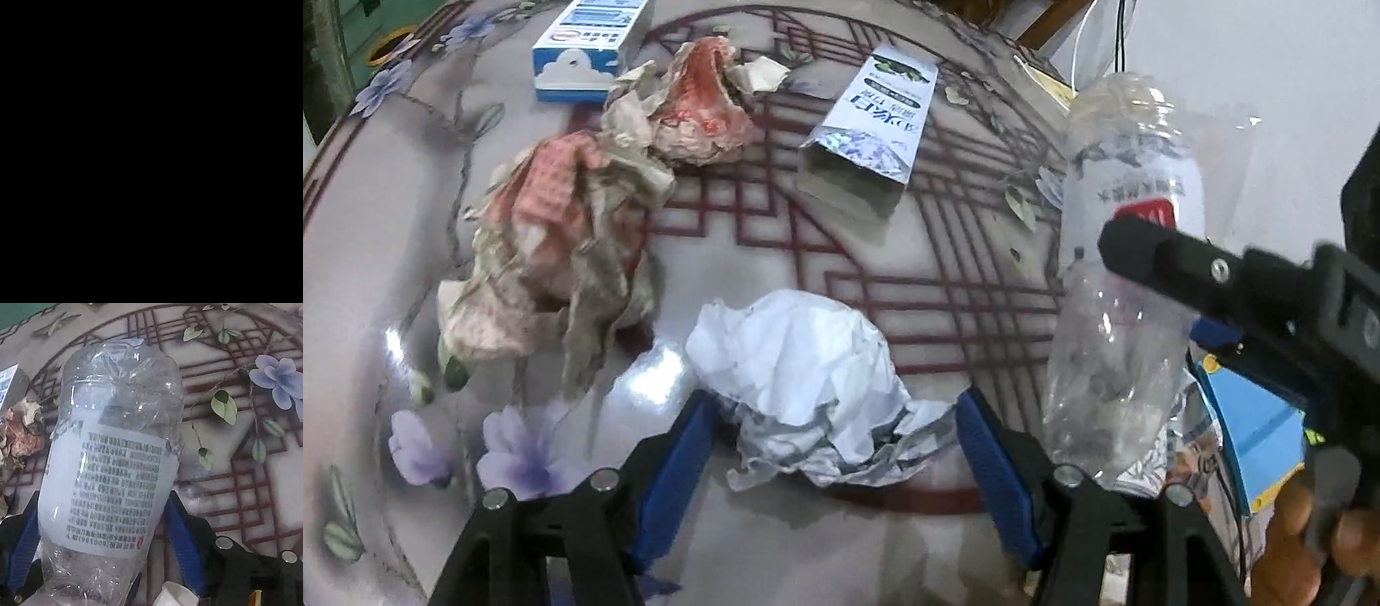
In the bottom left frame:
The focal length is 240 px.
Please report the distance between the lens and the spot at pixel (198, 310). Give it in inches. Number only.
12.6
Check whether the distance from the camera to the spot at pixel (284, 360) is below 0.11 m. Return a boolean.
False
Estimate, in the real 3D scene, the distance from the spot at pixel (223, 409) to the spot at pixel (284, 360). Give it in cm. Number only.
11.0
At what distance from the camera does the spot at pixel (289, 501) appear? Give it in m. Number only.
0.175
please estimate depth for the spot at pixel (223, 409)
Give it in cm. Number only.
23.1
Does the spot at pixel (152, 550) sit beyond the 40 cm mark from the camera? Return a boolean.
False
